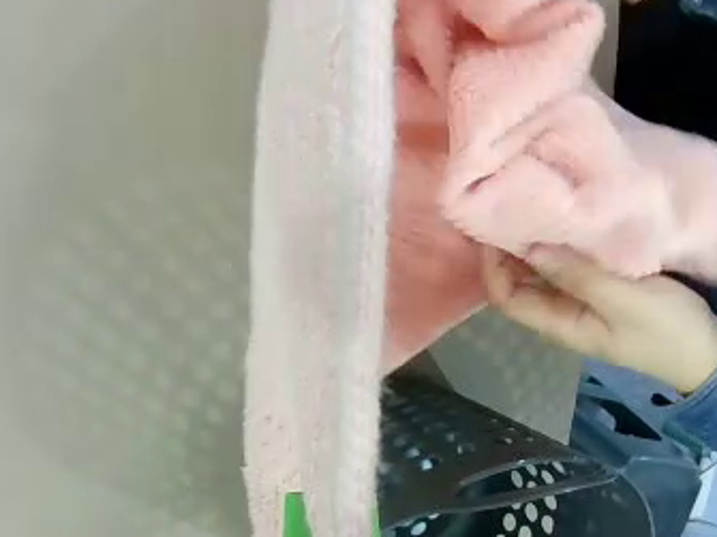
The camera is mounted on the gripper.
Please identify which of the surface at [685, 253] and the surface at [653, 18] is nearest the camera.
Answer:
surface at [685, 253]
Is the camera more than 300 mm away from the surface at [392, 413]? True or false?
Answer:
true
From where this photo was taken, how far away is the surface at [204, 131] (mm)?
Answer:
497
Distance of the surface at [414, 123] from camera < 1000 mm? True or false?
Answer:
true
